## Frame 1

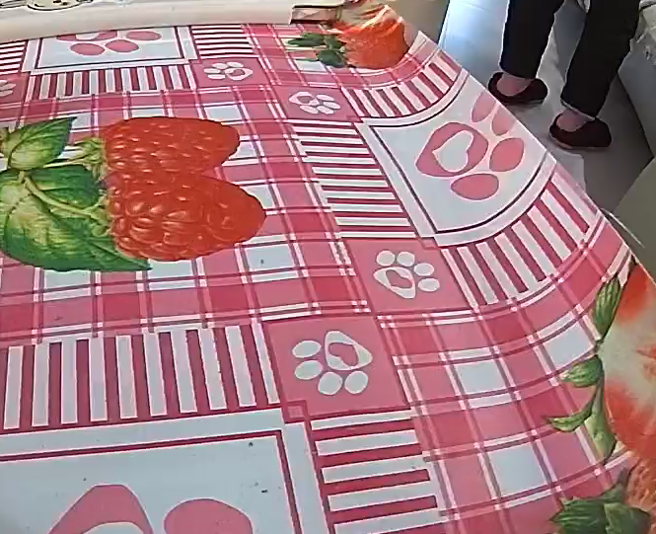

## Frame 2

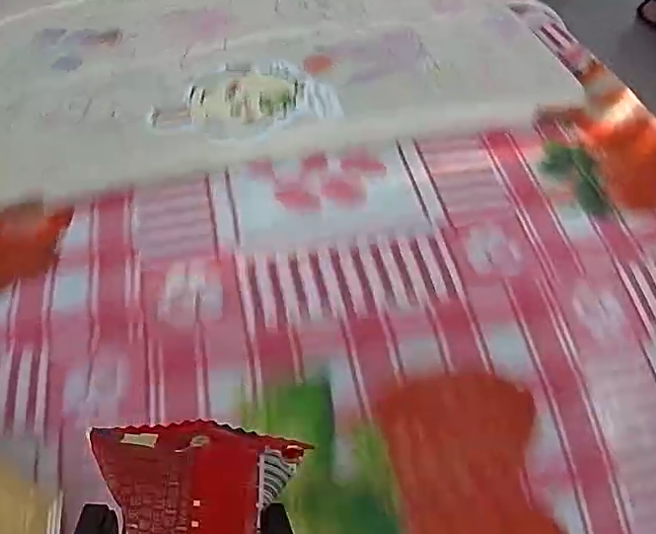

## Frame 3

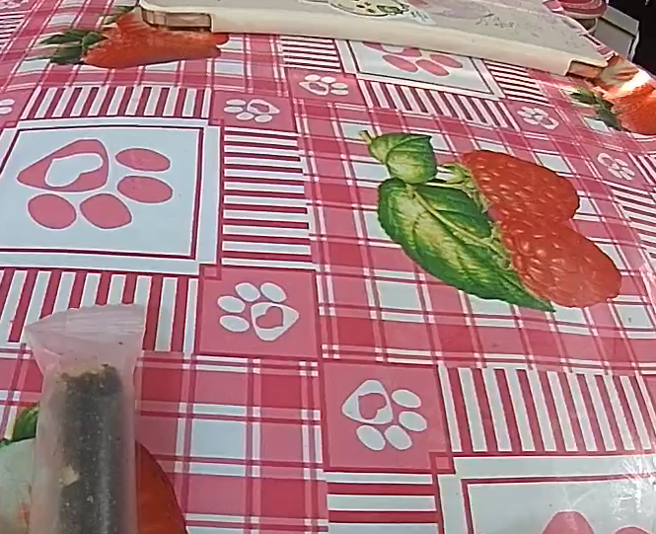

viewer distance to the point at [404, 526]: 118 mm
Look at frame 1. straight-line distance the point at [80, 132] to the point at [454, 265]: 130 mm
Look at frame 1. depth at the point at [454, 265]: 178 mm
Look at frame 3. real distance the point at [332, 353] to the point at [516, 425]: 49 mm
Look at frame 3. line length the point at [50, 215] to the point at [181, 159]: 47 mm
